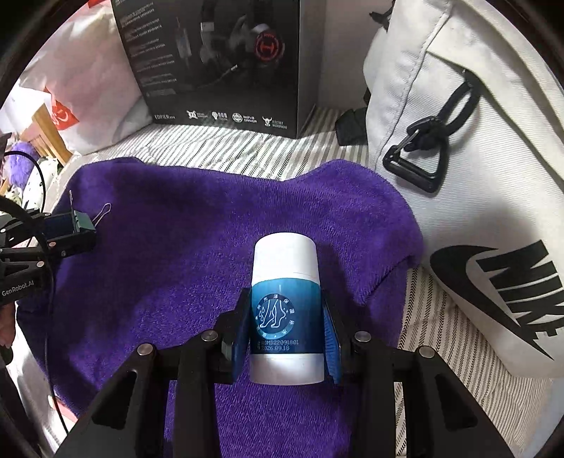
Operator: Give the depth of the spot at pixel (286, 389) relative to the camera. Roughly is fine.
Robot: Depth: 10 centimetres.
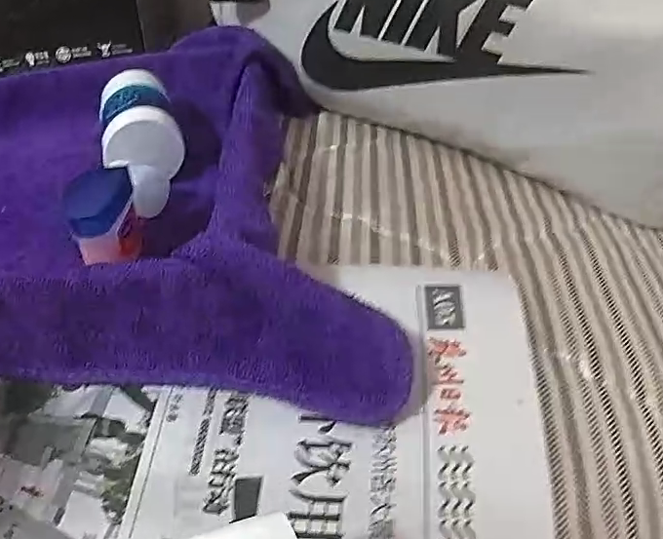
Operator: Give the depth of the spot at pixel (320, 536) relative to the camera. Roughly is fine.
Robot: Depth: 14 centimetres.
